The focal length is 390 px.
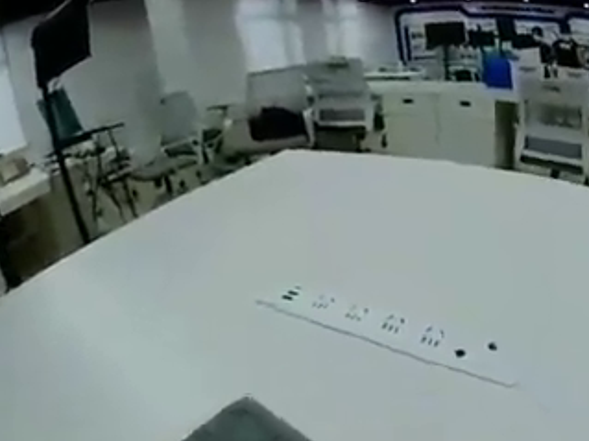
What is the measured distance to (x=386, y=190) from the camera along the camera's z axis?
0.710 metres

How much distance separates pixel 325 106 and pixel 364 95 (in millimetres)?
300

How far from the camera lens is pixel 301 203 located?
70.4 cm

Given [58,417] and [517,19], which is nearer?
[58,417]

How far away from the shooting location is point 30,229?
2674 mm

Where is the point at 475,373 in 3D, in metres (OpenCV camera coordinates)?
(0.156, 0.122, 0.287)

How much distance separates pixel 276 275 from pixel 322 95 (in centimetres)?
249.7

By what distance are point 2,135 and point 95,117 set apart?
45.19 inches

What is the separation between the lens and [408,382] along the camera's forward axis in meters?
0.292

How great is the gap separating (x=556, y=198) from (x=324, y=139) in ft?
7.412

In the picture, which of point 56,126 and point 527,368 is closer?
point 527,368

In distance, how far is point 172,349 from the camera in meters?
0.372

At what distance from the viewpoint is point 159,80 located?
465.9cm

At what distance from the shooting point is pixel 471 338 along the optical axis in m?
0.328

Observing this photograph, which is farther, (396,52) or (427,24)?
(396,52)

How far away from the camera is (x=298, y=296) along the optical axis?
43.5 cm

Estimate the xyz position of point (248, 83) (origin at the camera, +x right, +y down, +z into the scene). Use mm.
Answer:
(-330, -1045, 2832)

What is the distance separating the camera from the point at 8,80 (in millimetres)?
3347

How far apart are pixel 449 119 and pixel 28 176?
277.7 centimetres

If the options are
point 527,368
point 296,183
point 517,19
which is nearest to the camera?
point 527,368

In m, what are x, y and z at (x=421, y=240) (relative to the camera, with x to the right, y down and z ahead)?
(0.174, 0.023, 0.518)

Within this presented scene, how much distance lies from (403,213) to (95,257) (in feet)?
1.760

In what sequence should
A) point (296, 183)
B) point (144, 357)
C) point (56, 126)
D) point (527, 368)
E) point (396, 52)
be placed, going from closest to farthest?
point (527, 368)
point (144, 357)
point (296, 183)
point (56, 126)
point (396, 52)
